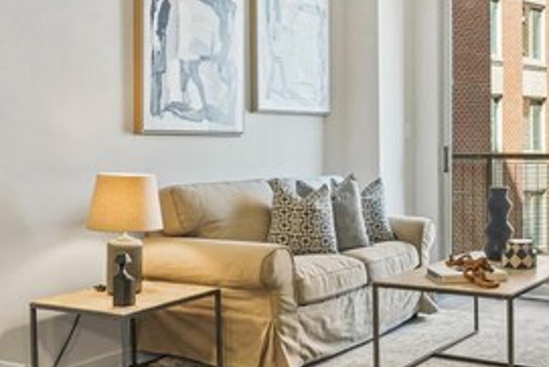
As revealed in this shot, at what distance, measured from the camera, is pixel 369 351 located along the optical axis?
425 cm

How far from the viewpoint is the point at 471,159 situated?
5982 mm

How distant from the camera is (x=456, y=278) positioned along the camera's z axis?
3571 millimetres

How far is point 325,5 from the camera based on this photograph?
5524 millimetres

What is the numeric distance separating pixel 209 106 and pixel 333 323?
1.41 meters

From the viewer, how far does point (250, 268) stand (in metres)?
3.75

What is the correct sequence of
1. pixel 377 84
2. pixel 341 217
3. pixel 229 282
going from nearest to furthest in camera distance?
1. pixel 229 282
2. pixel 341 217
3. pixel 377 84

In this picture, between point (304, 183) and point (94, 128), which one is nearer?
point (94, 128)

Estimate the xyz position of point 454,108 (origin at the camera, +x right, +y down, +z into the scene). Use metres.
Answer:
(1.36, -0.57, 5.94)

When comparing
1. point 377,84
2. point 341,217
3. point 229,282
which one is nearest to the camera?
point 229,282

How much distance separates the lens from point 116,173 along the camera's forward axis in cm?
407

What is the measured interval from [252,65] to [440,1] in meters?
1.78

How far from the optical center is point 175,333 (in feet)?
13.3

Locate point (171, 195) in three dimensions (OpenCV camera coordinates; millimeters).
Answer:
(-518, 60, 4302)

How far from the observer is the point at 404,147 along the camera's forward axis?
5916mm

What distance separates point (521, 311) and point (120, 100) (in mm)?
2889

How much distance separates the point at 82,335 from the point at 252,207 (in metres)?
1.12

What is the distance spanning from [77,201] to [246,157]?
4.10 feet

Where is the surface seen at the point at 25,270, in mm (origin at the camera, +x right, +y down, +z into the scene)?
(-1071, 378, 3763)

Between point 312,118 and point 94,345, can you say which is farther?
point 312,118

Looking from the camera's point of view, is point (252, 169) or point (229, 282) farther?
point (252, 169)

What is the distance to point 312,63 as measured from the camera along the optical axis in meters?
5.39

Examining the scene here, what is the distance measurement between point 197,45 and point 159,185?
794 millimetres
